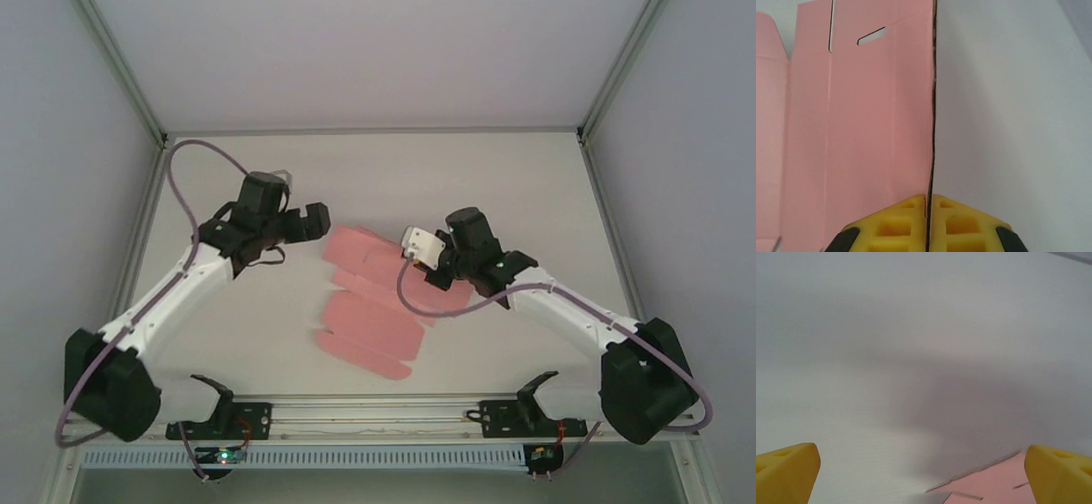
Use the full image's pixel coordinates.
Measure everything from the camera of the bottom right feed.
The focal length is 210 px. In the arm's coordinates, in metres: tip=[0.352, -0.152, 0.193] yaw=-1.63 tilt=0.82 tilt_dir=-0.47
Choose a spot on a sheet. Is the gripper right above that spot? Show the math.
Sheet: at (992, 483)
Where the gripper would land: (868, 443)
Gap right in the picture ≈ 0.182 m
Gap up in the picture ≈ -0.058 m
Picture right, in the arm's axes = (cos(yaw), sin(yaw)) = (cos(-1.63), sin(-1.63)) = (-0.059, -0.998)
Picture up, in the arm's axes = (-sin(yaw), cos(yaw)) = (0.998, -0.059)
Move = gap right · picture right + gap up · picture up = 0.182 · (-0.059, -0.998) + (-0.058) · (0.998, -0.059) = (-0.069, -0.178) m
Target = tip + move = (0.352, -0.152) + (-0.069, -0.178) = (0.283, -0.330) m
Distance to move = √((-0.069)² + (-0.178)²) = 0.191 m
Lined up (within 0.02 m)? 0.191 ≥ 0.02, so no
